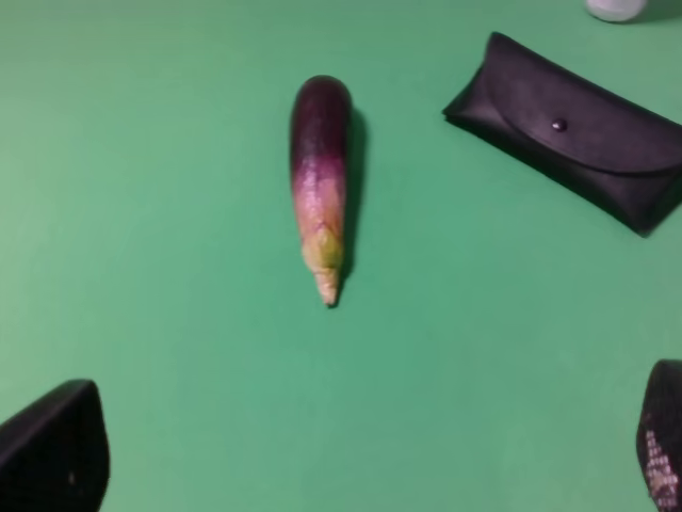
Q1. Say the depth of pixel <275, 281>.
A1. Approximately 38.0 centimetres.

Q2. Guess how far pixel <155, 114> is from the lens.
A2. Approximately 45.1 centimetres.

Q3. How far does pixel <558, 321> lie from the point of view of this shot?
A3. Approximately 36.6 centimetres.

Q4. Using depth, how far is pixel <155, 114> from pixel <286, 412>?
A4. Approximately 23.6 centimetres.

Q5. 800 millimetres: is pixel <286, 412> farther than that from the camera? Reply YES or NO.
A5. NO.

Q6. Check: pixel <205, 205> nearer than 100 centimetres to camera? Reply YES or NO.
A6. YES.

